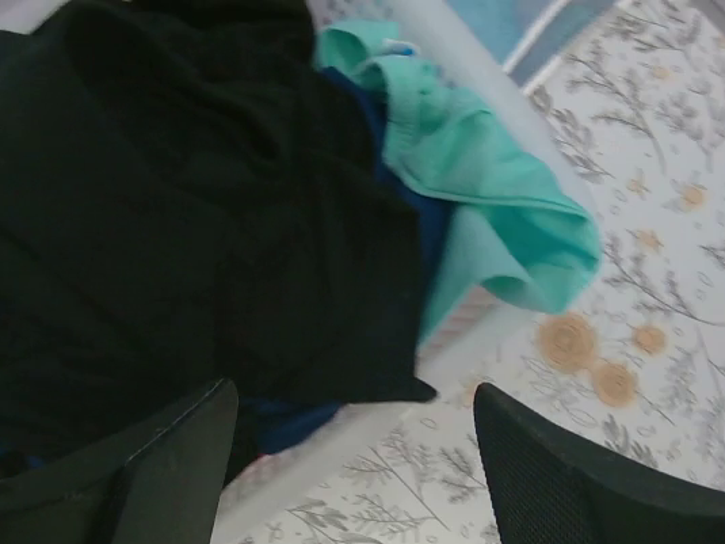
Query: Which border of the image, right or left, is farther from the black cloth near (163, 217)?
Result: Right
Query: If the image is split into two equal columns numbered 0 and 1 from the right, which holds the teal cloth near (523, 240), column 0 or column 1?
Result: Column 0
